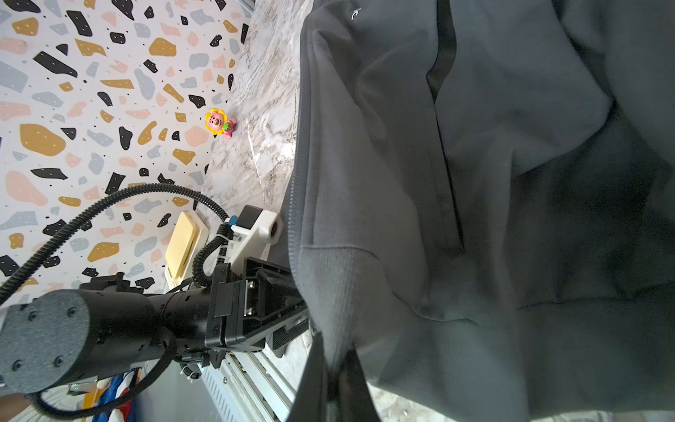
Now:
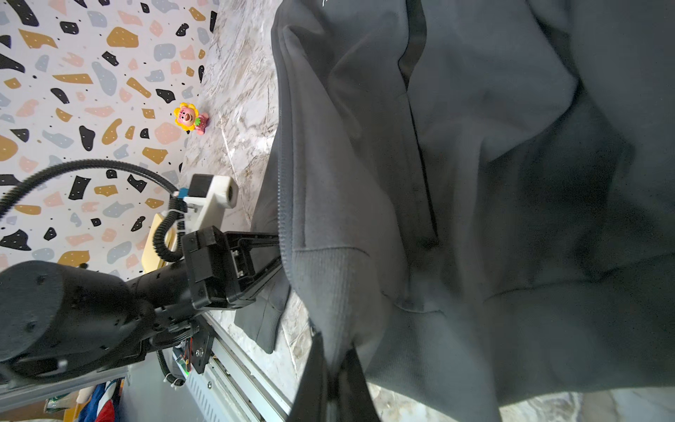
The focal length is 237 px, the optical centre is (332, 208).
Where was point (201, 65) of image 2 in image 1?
[231, 74]
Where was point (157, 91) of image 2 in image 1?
[190, 96]
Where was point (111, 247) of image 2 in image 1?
[138, 241]
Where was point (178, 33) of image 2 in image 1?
[212, 43]
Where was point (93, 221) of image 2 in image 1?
[124, 215]
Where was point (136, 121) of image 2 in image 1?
[169, 124]
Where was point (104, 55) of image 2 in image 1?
[146, 63]
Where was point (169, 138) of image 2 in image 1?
[197, 140]
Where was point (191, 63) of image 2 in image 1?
[221, 71]
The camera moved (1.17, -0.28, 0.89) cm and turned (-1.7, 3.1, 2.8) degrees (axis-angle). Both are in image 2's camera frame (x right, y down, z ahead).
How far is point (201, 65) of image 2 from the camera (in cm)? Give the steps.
Same point in image 1: (231, 74)
Lens distortion: small, but non-square pixels can throw off triangulation
Depth by eye ≈ 68.5 cm
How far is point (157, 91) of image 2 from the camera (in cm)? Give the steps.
Same point in image 1: (190, 96)
Lens distortion: small, but non-square pixels can throw off triangulation
Depth by eye ≈ 62.1 cm
